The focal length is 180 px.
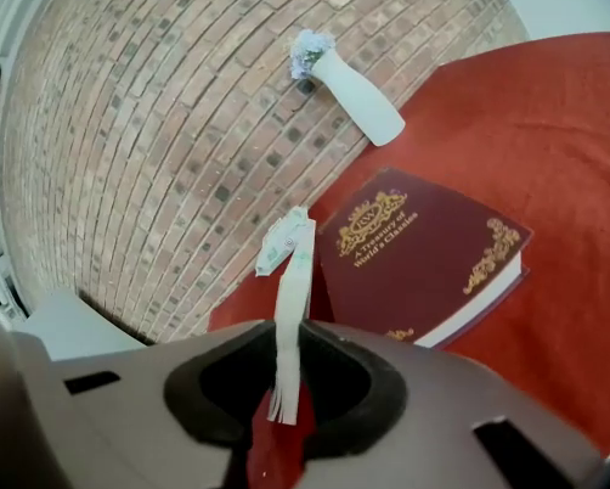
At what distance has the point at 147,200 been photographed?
459 mm

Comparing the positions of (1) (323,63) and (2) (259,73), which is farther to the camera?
(2) (259,73)

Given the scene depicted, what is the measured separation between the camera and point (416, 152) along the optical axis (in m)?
0.28

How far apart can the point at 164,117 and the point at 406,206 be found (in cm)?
60.9

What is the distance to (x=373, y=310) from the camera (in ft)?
0.47

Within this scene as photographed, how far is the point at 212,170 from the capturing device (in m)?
0.45

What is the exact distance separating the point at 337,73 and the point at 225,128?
30.7 centimetres

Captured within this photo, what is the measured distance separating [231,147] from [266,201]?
0.18 metres

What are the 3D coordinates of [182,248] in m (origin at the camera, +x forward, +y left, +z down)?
(0.556, 0.420, 0.019)

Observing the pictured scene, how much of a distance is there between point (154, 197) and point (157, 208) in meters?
0.04

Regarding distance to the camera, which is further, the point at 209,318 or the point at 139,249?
the point at 209,318

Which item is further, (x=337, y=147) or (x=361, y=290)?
(x=337, y=147)

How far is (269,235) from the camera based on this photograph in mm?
470

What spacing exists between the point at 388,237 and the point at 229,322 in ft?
1.61

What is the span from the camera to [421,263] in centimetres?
13.1

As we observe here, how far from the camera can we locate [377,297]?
0.480 ft

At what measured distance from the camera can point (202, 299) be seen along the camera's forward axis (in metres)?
0.67

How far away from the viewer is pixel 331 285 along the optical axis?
0.20 metres

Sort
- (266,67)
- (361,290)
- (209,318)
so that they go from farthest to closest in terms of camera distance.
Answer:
(209,318)
(266,67)
(361,290)

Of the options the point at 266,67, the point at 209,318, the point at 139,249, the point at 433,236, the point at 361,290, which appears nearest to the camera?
the point at 433,236

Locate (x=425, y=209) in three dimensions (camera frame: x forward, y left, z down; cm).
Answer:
(15.4, -11.2, -3.0)

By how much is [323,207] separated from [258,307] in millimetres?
291

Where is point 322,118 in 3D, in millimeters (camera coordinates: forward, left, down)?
(426, -52, -332)
